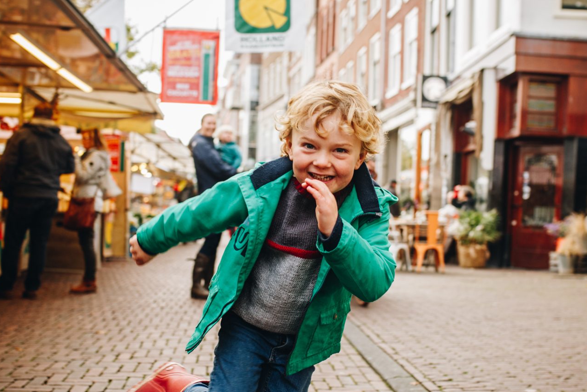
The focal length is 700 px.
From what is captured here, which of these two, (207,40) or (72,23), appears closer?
(72,23)

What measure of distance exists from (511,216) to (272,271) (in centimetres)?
1312

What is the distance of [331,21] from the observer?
34.5 meters

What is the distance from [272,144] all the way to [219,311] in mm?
49529

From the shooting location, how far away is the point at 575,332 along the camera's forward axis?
21.0 feet

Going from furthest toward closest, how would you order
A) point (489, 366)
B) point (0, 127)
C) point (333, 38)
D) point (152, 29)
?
point (333, 38)
point (0, 127)
point (152, 29)
point (489, 366)

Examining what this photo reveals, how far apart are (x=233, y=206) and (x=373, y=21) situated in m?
24.6

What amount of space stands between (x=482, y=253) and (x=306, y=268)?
1256cm

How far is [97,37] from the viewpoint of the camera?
7247 mm

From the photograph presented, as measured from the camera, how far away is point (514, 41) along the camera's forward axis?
544 inches

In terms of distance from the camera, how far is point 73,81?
32.4 feet

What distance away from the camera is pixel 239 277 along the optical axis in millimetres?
2210

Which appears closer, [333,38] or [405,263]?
[405,263]

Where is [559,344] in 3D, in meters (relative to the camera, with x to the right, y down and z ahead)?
(2.21, 1.23, 5.81)

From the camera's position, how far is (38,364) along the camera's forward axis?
14.9ft

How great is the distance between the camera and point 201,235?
2274 mm

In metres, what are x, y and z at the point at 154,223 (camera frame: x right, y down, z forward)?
(-0.45, 0.09, 2.28)

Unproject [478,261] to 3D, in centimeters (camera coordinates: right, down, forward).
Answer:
(375, 133, 1419)

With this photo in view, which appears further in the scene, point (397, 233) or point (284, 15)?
point (397, 233)

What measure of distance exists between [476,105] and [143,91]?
772cm

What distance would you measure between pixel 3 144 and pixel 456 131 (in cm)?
1042

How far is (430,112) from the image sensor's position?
1908 centimetres

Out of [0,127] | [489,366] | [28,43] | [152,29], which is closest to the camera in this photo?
[489,366]
